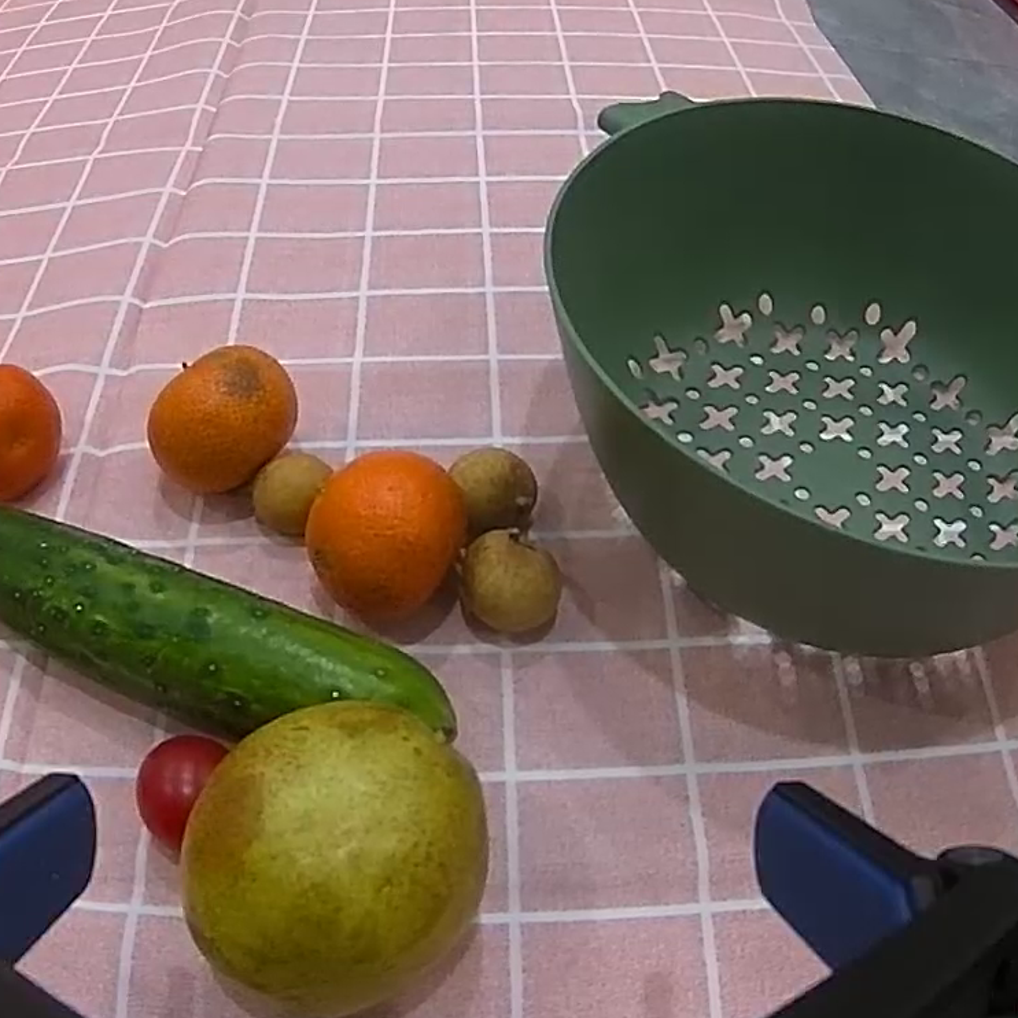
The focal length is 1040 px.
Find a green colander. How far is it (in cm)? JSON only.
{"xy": [881, 390], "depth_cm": 33.9}
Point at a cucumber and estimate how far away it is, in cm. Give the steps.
Location: (157, 633)
Edges: (170, 712), (220, 580)
Size in pixels = sqrt((220 - 170)^2 + (712 - 580)^2) = 141 px
Real size ≈ 3.6 cm
Depth = focal length * real size / size in pixels = 1040 * 3.6 / 141 = 26.6 cm
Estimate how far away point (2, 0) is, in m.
0.62
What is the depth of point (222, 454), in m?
0.29
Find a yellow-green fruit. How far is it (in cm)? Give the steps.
Location: (340, 830)
Edges: (221, 765), (446, 952)
Size in pixels = sqrt((446 - 221)^2 + (952 - 765)^2) = 293 px
Real size ≈ 5.9 cm
Depth = focal length * real size / size in pixels = 1040 * 5.9 / 293 = 20.9 cm
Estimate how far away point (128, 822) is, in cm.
25.6
